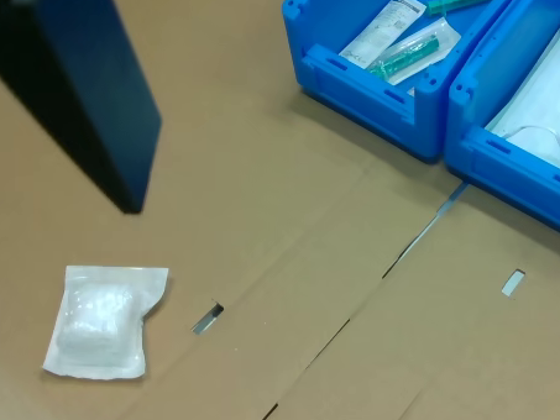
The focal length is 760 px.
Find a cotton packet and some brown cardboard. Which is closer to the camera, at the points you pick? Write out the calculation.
Cotton packet: at (108, 300), depth ≈ 51.6 cm
Brown cardboard: at (281, 208), depth ≈ 61.7 cm
Compare the depths: 51.6 < 61.7
Closer: cotton packet
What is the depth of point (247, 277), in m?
0.57
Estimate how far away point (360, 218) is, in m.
0.62
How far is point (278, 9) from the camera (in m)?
0.78
